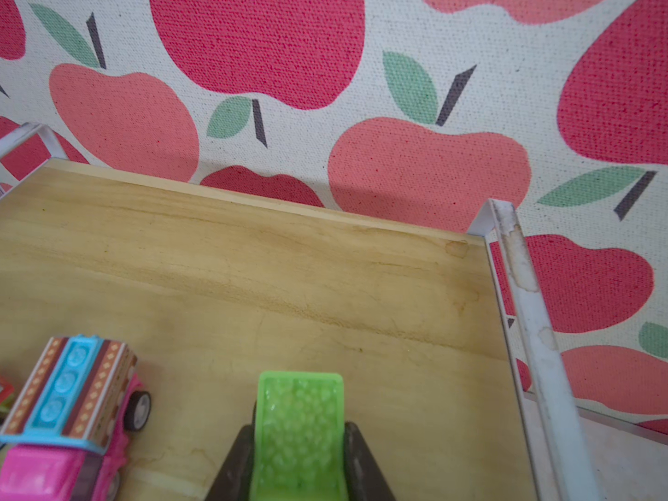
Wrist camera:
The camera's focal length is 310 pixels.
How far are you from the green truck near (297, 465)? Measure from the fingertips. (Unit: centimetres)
Looks like 1.4 centimeters.
